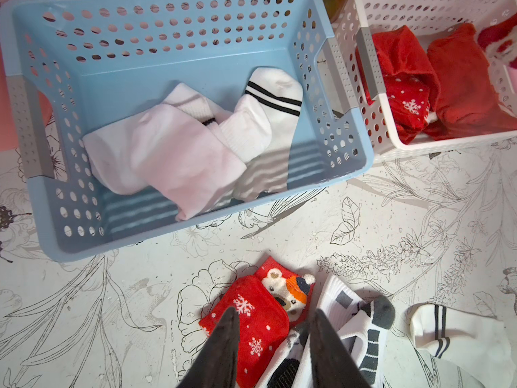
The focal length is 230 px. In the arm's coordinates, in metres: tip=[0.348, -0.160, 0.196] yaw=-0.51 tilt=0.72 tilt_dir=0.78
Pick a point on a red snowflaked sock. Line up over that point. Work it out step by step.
Red snowflaked sock: pixel (469, 113)
Going straight down, the gripper lands at: (239, 272)
Gap right in the image ≈ 0.324 m
Gap up in the image ≈ 0.205 m
Image right, in the arm's axes = (cos(yaw), sin(yaw)) = (cos(-0.51), sin(-0.51)) = (0.873, -0.488)
Image up, in the arm's axes = (-sin(yaw), cos(yaw)) = (0.488, 0.873)
Move = gap right × image right + gap up × image up = 0.324 × (0.873, -0.488) + 0.205 × (0.488, 0.873) = (0.383, 0.021) m
New position = tip + move = (0.348, -0.160) + (0.383, 0.021) = (0.731, -0.139) m
Length of the move = √(0.383² + 0.021²) = 0.384 m
Lined up before the move (within 0.02 m)? 0.384 ≥ 0.02, so no
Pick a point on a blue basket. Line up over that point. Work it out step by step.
Blue basket: pixel (105, 52)
Going straight down, the gripper lands at: (239, 272)
Gap right in the image ≈ -0.154 m
Gap up in the image ≈ 0.223 m
Image right, in the arm's axes = (cos(yaw), sin(yaw)) = (cos(-0.51), sin(-0.51)) = (0.873, -0.488)
Image up, in the arm's axes = (-sin(yaw), cos(yaw)) = (0.488, 0.873)
Move = gap right × image right + gap up × image up = -0.154 × (0.873, -0.488) + 0.223 × (0.488, 0.873) = (-0.026, 0.270) m
New position = tip + move = (0.348, -0.160) + (-0.026, 0.270) = (0.322, 0.110) m
Length of the move = √((-0.026)² + 0.270²) = 0.271 m
Lined up before the move (within 0.02 m)? 0.271 ≥ 0.02, so no
